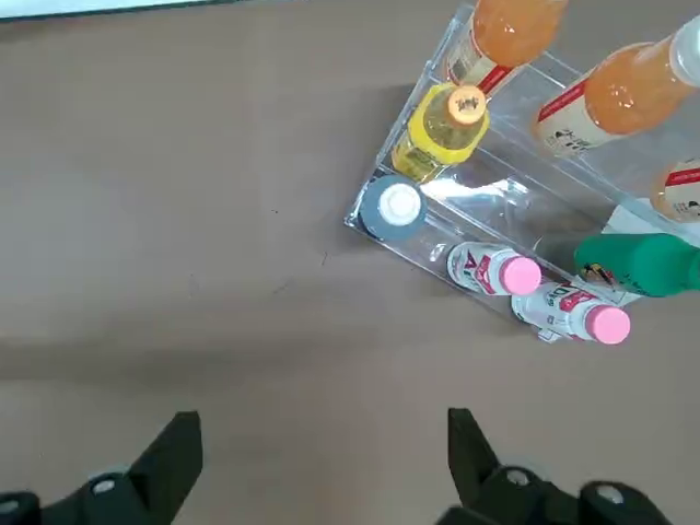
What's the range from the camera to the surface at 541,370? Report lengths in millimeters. 637 millimeters
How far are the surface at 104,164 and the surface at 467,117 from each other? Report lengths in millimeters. 538 millimeters
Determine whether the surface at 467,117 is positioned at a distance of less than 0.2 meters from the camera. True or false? false
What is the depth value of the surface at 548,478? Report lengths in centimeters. 64.7 centimeters
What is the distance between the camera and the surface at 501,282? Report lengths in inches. 17.4 inches
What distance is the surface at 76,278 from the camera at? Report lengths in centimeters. 62.0 centimeters
